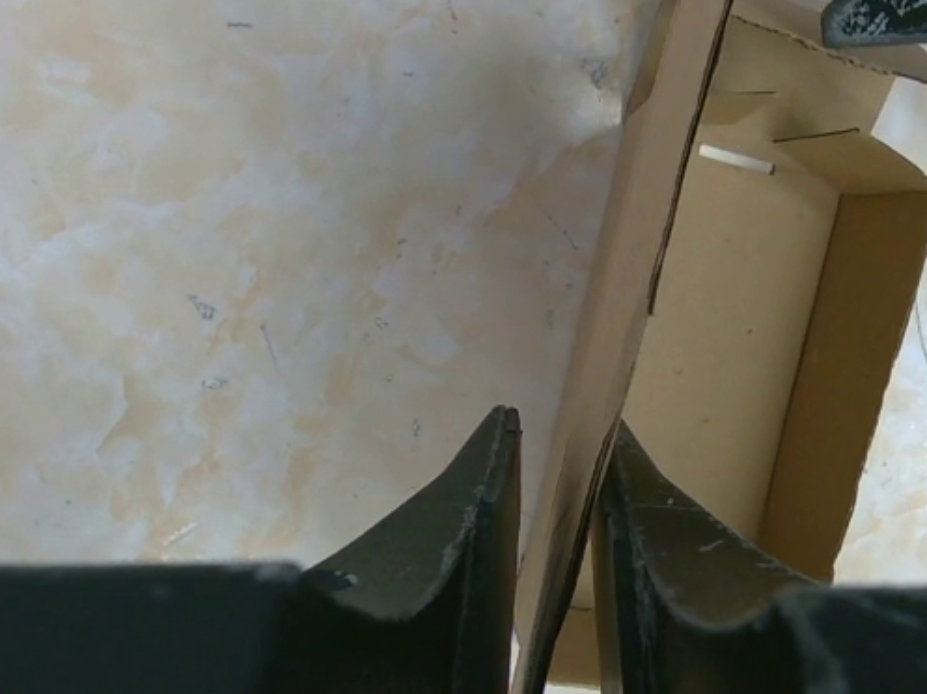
From where the picture was taken, the box located at (769,222) is about 29.1 centimetres away.
To bring the tool in line with the box located at (769,222), nudge it right.
